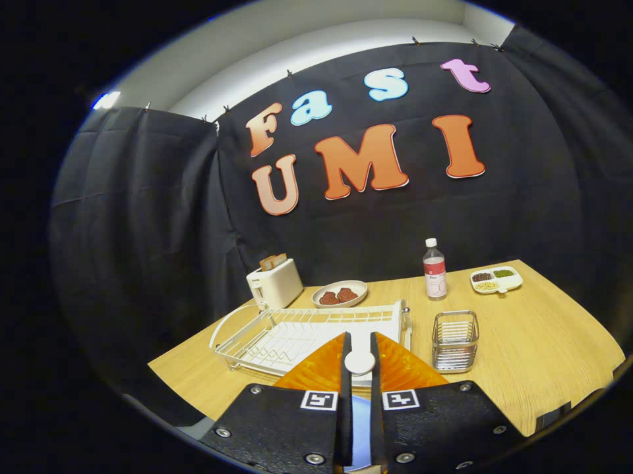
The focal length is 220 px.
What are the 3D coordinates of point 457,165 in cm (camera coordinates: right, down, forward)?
(49.5, -31.2, 62.5)

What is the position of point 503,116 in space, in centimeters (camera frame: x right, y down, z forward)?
(68.4, -57.3, 46.6)

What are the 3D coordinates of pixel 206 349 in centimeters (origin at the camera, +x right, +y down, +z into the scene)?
(-36.8, 38.9, 52.4)

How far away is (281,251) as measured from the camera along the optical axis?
1.073m

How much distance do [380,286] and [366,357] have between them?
67.1 centimetres

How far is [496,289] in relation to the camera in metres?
0.394

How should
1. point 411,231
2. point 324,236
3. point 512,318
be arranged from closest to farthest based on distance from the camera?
1. point 512,318
2. point 411,231
3. point 324,236

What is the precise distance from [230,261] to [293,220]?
1.487ft

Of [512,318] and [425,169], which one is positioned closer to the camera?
[512,318]

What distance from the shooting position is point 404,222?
768 millimetres

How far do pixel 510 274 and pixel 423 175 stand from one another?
0.502 metres

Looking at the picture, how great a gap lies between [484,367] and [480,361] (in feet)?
0.064

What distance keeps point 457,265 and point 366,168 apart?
0.565 metres

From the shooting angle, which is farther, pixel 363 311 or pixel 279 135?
pixel 279 135

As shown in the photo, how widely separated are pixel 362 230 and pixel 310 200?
279 mm

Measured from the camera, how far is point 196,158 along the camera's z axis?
1.043m

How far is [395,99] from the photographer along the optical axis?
671 millimetres

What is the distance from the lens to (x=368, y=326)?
1.548ft

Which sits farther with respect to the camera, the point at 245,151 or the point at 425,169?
the point at 245,151

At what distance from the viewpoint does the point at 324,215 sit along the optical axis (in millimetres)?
925

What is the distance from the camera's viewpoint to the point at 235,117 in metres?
1.083

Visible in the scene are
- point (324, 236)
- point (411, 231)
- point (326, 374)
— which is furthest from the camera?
point (324, 236)

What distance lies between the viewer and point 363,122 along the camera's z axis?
0.758 meters
